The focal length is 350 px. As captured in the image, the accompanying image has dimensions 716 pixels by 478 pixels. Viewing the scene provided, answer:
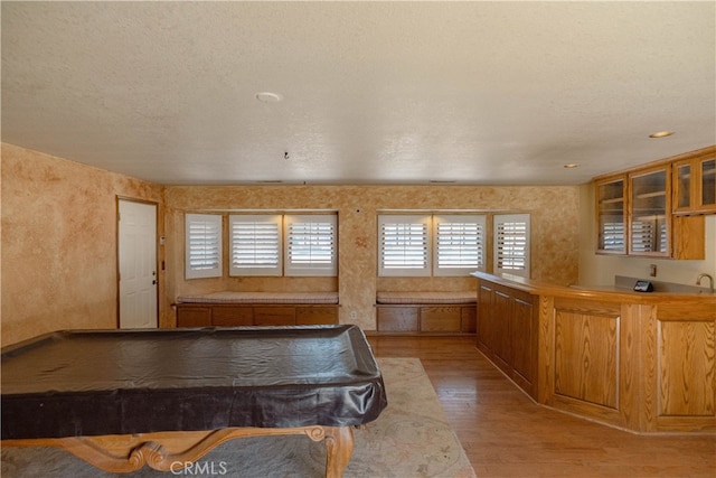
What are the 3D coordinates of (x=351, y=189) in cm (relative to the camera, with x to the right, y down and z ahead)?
(-10, -80, 566)

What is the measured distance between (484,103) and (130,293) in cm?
494

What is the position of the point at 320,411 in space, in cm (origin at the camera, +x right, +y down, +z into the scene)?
(-20, 92, 185)

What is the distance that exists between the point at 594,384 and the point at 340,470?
2.39m

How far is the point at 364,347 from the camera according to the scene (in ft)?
8.20

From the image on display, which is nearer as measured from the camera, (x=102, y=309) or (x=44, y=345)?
(x=44, y=345)

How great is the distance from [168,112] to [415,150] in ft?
6.72

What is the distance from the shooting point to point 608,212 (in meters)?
4.60

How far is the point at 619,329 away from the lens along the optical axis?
290 cm

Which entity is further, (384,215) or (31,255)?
(384,215)

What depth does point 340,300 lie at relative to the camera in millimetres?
5684

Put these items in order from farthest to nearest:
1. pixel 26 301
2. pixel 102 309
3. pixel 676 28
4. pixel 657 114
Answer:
pixel 102 309
pixel 26 301
pixel 657 114
pixel 676 28

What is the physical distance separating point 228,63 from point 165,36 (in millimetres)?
282

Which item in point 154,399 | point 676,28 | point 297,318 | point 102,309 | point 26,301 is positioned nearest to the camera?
point 676,28

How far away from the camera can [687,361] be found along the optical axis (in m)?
2.82

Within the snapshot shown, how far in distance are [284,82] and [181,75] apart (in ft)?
1.67

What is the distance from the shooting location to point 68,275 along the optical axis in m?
3.67

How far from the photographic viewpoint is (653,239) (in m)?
3.88

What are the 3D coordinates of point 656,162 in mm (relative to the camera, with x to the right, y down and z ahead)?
(3200, -816, 3729)

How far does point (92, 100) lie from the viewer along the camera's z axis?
6.79 feet

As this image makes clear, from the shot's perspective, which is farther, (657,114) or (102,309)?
(102,309)

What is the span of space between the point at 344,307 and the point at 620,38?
487 cm

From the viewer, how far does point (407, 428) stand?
2.86 metres
